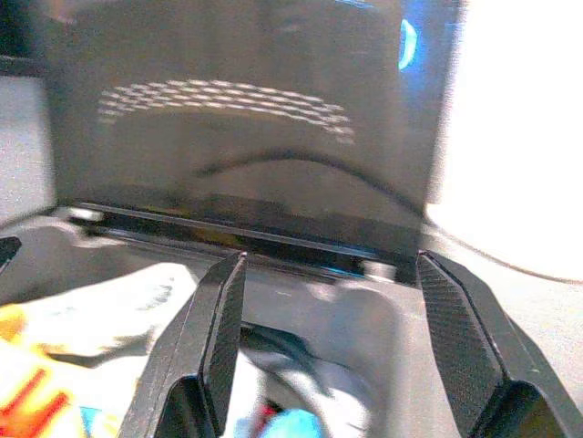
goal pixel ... Not in view.
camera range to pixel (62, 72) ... 14.8in.
